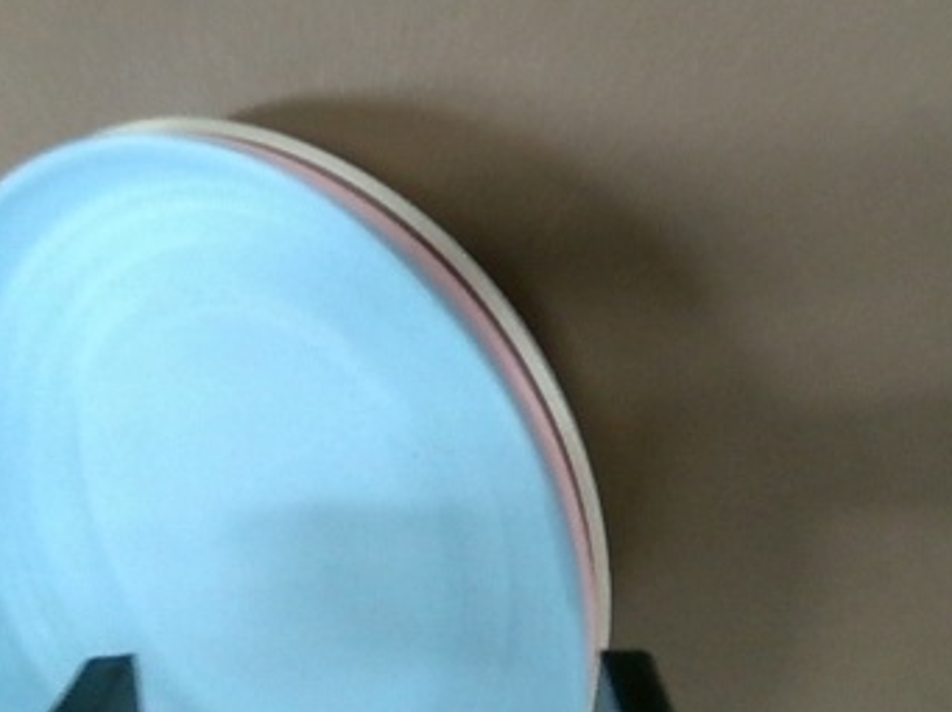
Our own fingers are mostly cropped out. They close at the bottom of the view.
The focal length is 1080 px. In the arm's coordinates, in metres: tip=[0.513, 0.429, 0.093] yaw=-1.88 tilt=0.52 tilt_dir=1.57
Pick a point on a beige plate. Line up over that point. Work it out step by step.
Beige plate: pixel (576, 445)
Where the gripper would land: (532, 524)
Error right in the picture ~ 0.006 m
Error up in the picture ~ 0.017 m
Picture right, in the arm's axes = (cos(yaw), sin(yaw)) = (cos(-1.88), sin(-1.88)) = (-0.304, -0.953)
Picture up, in the arm's axes = (-sin(yaw), cos(yaw)) = (0.953, -0.304)
Move = error right * picture right + error up * picture up = 0.006 * (-0.304, -0.953) + 0.017 * (0.953, -0.304) = (0.014, -0.011) m
Goal = tip + move = (0.513, 0.429) + (0.014, -0.011) = (0.527, 0.418) m
Length of the move = sqrt(0.014**2 + (-0.011)**2) = 0.018 m
Lined up before moving (within 0.02 m)? 0.018 < 0.02, so yes
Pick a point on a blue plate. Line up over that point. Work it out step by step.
Blue plate: pixel (238, 523)
Where the gripper would land: (532, 524)
Error right in the picture ~ -0.076 m
Error up in the picture ~ -0.017 m
Picture right, in the arm's axes = (cos(yaw), sin(yaw)) = (cos(-1.88), sin(-1.88)) = (-0.304, -0.953)
Picture up, in the arm's axes = (-sin(yaw), cos(yaw)) = (0.953, -0.304)
Move = error right * picture right + error up * picture up = -0.076 * (-0.304, -0.953) + (-0.017) * (0.953, -0.304) = (0.007, 0.078) m
Goal = tip + move = (0.513, 0.429) + (0.007, 0.078) = (0.520, 0.507) m
Length of the move = sqrt(0.007**2 + 0.078**2) = 0.078 m
Lined up before moving (within 0.02 m)? 0.078 >= 0.02, so no
